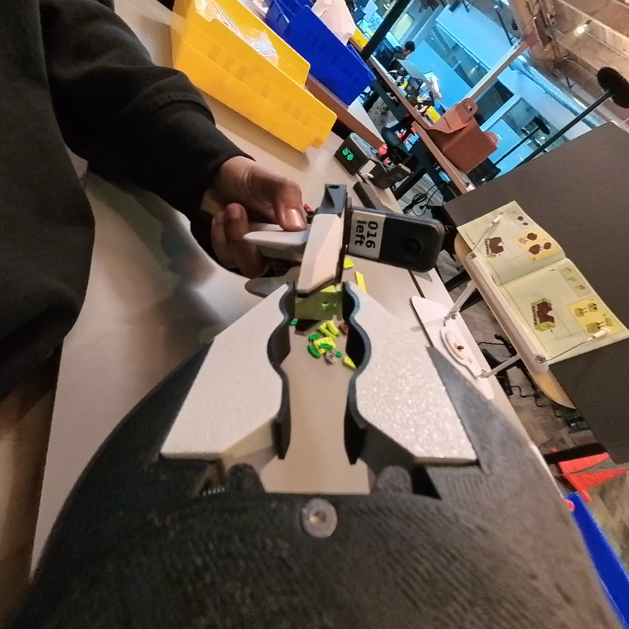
Query: How far is the point at (586, 492) from the point at (396, 444) in m? Just the number.
Result: 3.650
Query: Estimate how far the point at (120, 173) lies from the point at (472, 275) in the physical scene. Report lengths in m. Just the number.
Result: 0.510
Query: farther from camera: the point at (120, 173) or the point at (396, 444)?
Result: point at (120, 173)
Query: From the camera's viewpoint, is the point at (612, 255) closer in than the point at (247, 200)? Write 1 for yes and 0 for no.
Result: 0
Query: Tell me which of the point at (145, 82) and the point at (586, 492) sits nearer to the lens.
Result: point at (145, 82)
